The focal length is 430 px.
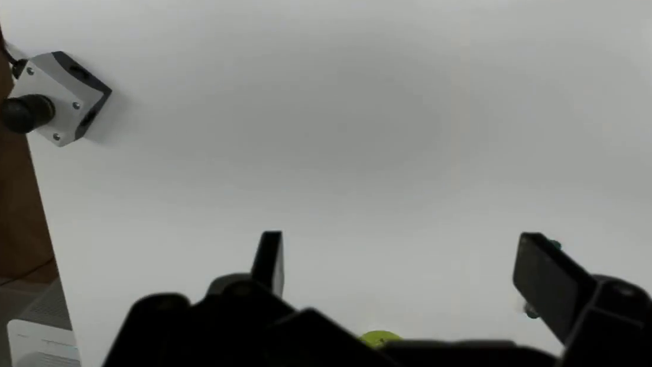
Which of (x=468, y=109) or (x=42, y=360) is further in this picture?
(x=42, y=360)

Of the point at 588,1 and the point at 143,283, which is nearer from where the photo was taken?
the point at 588,1

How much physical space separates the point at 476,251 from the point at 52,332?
1.042 m

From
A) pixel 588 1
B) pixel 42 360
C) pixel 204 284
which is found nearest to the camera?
pixel 588 1

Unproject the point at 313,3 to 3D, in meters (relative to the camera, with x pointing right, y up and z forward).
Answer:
(-0.014, 0.200, 0.490)

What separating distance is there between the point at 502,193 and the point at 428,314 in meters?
0.210

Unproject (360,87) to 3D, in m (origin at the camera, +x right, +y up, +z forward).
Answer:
(0.041, 0.114, 0.521)

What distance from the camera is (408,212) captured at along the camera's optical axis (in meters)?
0.582

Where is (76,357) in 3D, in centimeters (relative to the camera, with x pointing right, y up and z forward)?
(-63.3, -44.1, 108.2)

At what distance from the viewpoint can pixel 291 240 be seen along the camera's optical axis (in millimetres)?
604

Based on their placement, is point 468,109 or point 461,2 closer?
point 461,2

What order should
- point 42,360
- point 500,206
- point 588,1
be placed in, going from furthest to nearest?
point 42,360
point 500,206
point 588,1

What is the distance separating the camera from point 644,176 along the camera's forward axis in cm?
54.9

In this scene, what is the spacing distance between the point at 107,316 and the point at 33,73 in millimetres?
382

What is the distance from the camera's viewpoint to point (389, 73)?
20.25 inches

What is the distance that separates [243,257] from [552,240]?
0.428 m

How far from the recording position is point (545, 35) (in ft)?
1.611

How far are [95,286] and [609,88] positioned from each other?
0.745 metres

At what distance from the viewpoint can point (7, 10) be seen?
0.513 meters

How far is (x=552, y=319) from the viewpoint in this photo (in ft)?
0.443

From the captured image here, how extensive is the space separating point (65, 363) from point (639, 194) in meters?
1.278

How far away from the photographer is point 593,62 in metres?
0.500

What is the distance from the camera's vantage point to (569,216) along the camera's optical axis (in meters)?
0.575
